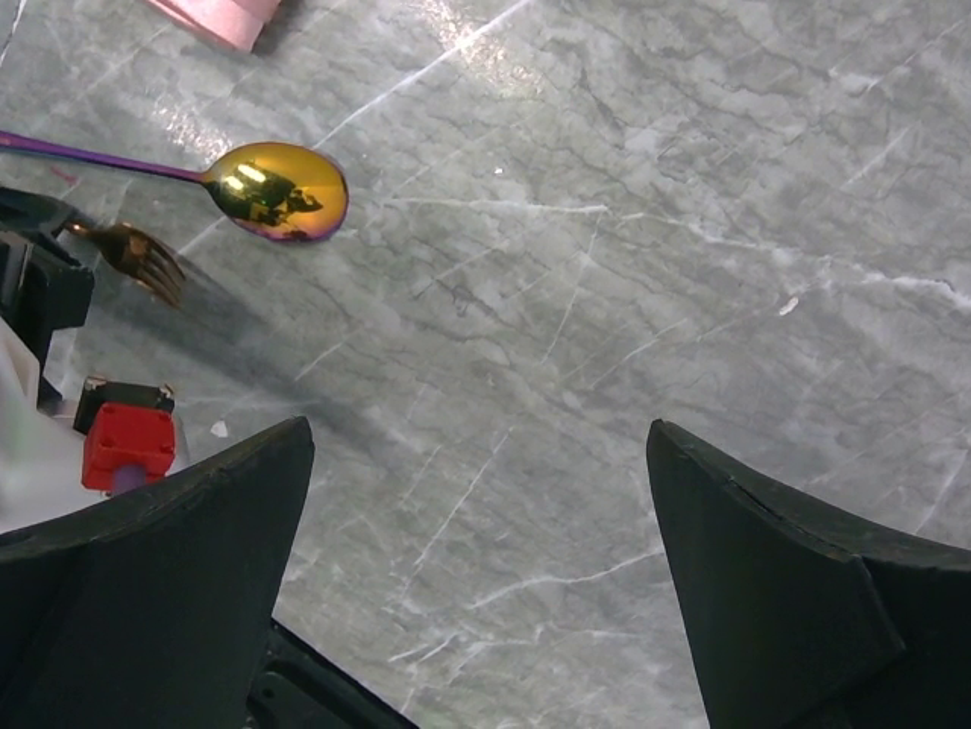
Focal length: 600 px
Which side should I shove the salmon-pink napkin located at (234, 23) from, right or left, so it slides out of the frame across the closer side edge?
right
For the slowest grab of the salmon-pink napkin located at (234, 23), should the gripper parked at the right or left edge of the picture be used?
right
